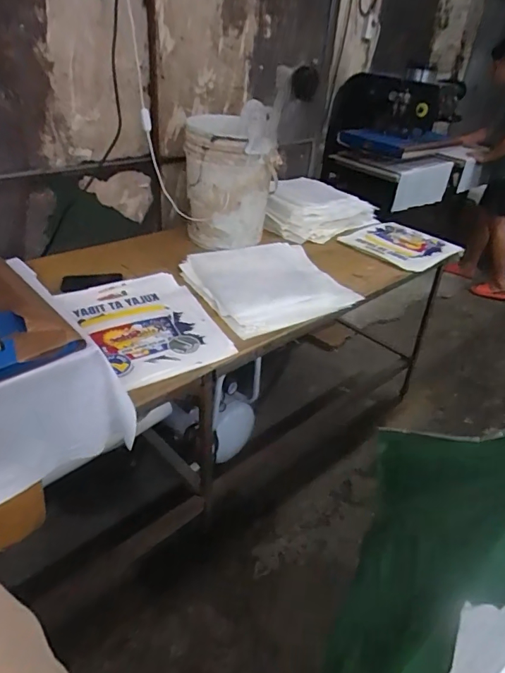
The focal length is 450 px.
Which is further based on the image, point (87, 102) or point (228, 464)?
point (228, 464)

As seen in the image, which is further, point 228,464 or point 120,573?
point 228,464

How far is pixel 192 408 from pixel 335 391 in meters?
0.741

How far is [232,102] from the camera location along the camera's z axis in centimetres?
163.8

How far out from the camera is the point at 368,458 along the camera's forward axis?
1.804 metres

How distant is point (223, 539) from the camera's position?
1322mm

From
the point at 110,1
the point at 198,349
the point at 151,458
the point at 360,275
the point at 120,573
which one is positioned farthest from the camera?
the point at 151,458

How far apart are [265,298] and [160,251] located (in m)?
0.429

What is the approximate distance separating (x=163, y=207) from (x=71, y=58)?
0.561 metres

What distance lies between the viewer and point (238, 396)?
1677 millimetres

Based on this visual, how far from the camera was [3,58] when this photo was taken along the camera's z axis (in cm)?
112.3

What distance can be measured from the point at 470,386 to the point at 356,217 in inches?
45.18

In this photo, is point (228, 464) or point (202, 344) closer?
point (202, 344)

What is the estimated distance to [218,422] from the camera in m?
1.559

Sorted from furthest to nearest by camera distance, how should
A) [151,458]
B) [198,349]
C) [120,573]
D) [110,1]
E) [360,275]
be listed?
[151,458]
[360,275]
[120,573]
[110,1]
[198,349]

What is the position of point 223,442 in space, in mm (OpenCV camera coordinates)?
(-100, 371, 1586)

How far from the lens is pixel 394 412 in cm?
225.3

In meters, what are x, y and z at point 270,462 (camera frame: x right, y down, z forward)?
(0.067, 0.466, 1.680)

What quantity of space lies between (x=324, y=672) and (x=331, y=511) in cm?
52.7

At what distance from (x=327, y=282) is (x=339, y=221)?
545 mm

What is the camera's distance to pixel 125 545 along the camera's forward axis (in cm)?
135.7

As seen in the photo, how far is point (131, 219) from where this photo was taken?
5.236 ft

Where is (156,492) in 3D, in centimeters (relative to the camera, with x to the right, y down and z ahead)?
(-38.3, 61.9, 180.5)
